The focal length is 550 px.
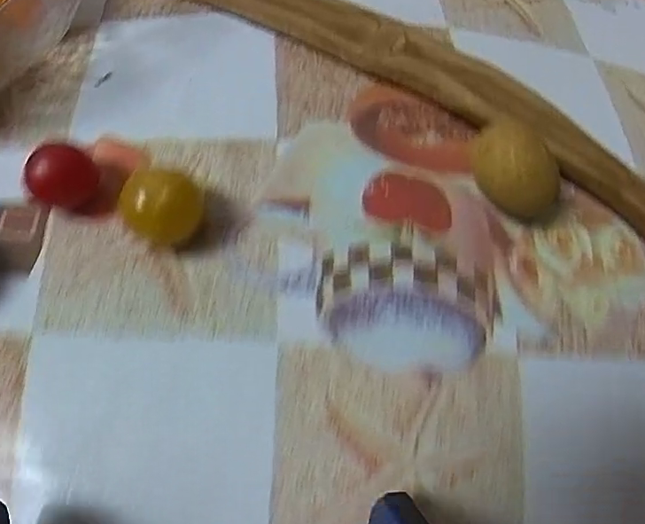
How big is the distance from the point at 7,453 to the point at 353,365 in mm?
92

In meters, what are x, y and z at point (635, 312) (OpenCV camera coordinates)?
(0.101, 0.011, 0.152)

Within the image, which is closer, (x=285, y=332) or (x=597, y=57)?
(x=285, y=332)

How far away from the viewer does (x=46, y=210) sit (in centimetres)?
14.7

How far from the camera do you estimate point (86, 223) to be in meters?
0.146

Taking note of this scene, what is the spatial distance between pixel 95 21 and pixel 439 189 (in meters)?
0.140

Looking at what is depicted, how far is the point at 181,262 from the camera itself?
143mm

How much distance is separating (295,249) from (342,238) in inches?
0.53

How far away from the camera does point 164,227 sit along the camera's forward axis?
13.3 cm

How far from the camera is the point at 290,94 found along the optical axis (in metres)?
0.172

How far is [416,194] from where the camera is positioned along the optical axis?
16.0 cm

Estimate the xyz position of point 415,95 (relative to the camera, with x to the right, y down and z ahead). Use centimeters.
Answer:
(3.3, -5.6, 17.7)

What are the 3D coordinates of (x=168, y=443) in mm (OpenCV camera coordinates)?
(-36, 44, 122)

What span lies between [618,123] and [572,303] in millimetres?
87

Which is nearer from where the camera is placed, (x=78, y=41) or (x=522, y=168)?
(x=522, y=168)

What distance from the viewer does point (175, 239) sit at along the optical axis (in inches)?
5.40

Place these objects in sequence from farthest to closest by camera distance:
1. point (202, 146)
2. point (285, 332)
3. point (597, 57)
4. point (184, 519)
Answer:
point (597, 57), point (202, 146), point (285, 332), point (184, 519)

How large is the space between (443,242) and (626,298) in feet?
0.211

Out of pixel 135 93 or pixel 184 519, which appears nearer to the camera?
pixel 184 519

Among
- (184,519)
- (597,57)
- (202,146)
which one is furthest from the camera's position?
(597,57)

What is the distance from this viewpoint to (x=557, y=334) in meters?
0.146

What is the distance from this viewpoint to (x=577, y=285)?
153 mm

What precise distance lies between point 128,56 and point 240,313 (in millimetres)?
106
